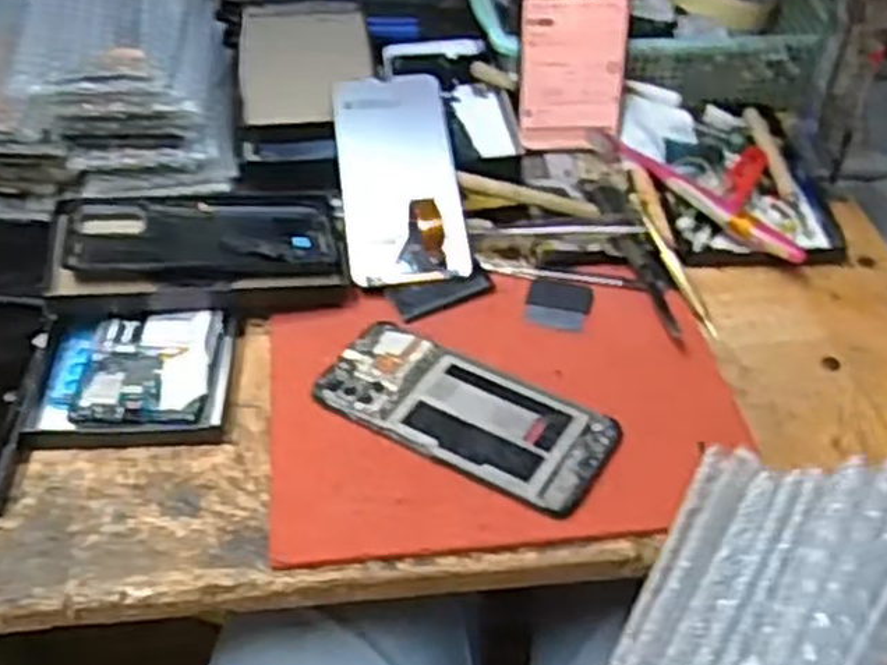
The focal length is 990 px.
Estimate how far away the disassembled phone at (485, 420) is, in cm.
53.7
